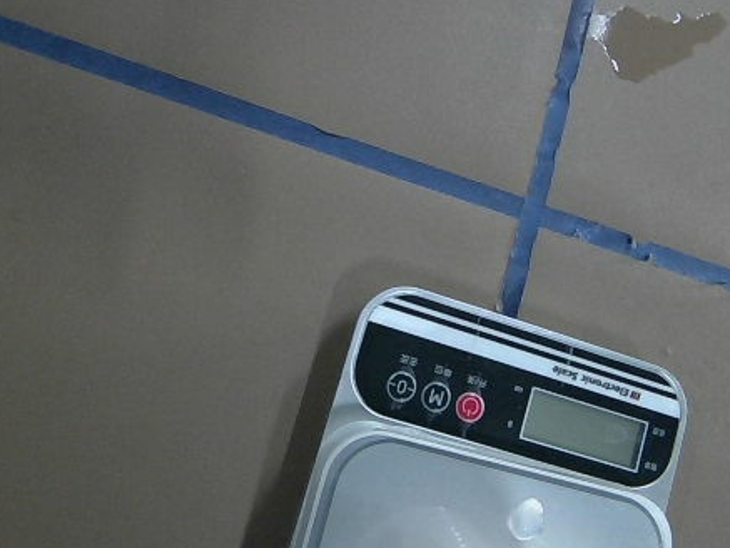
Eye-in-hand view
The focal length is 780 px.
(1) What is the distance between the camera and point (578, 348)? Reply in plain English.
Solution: 321 mm or so.
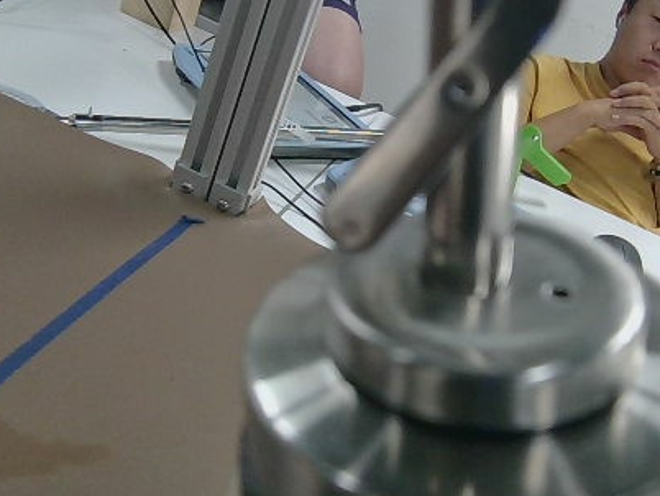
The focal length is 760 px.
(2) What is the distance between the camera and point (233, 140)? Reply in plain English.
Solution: 587 mm or so.
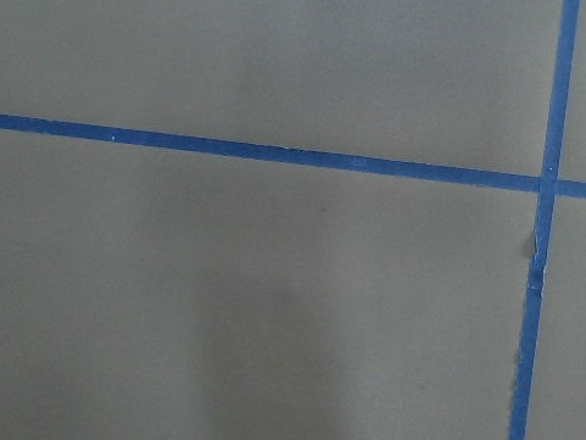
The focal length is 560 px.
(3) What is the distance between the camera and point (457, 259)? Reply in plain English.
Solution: 363 mm or so.
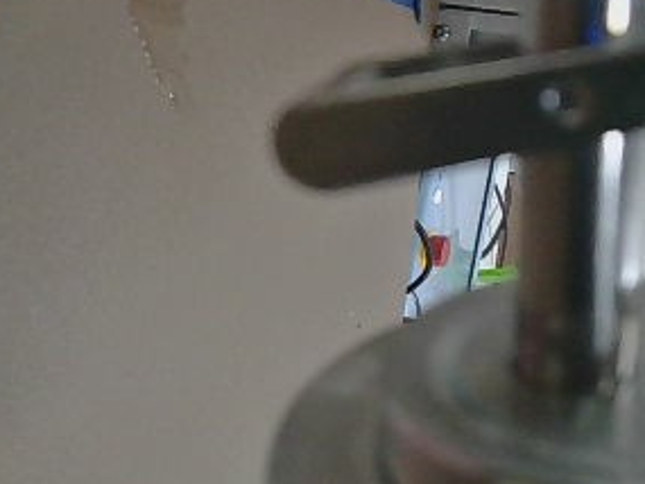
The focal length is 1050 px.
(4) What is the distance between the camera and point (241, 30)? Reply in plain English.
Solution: 414 mm or so.
